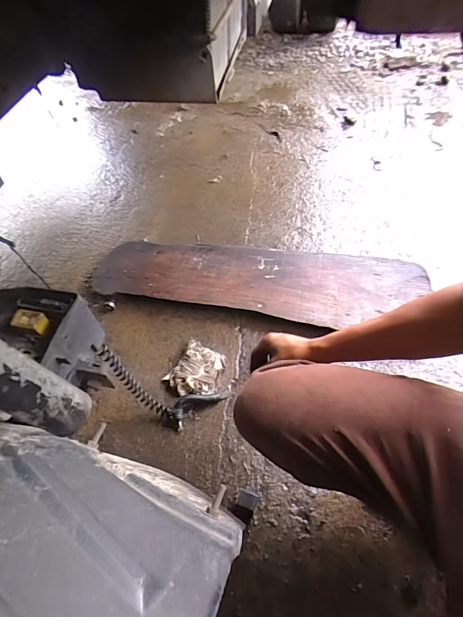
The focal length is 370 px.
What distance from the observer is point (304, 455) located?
0.459 meters

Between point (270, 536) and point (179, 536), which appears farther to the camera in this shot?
point (270, 536)

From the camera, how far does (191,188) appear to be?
1449 mm

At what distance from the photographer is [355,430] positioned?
0.440m

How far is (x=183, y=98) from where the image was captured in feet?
2.571

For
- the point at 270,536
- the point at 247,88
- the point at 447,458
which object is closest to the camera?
the point at 447,458

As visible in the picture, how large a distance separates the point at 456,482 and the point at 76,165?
5.886 ft

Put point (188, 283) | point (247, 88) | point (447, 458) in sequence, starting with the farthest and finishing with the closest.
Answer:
point (247, 88) → point (188, 283) → point (447, 458)

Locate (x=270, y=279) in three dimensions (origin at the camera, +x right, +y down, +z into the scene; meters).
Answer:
(0.109, -0.082, 1.028)

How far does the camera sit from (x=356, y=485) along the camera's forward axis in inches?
17.48

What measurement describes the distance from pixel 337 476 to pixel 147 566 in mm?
316

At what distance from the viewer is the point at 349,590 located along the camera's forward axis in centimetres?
61.8

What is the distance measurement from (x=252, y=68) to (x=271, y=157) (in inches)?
41.39

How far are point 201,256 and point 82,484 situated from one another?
930mm

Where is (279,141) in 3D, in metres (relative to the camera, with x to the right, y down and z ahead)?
(0.219, -0.757, 1.658)

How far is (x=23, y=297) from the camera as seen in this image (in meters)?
0.305

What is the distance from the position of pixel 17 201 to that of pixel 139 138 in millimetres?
654

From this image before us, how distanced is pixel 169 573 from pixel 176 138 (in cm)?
183.6

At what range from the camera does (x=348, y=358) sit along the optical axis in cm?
56.1

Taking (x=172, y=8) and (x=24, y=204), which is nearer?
(x=172, y=8)

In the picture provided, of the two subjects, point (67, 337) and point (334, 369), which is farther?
point (334, 369)

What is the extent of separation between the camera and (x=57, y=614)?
14.3cm

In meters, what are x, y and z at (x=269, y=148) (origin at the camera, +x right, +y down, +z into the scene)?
(0.167, -0.699, 1.599)
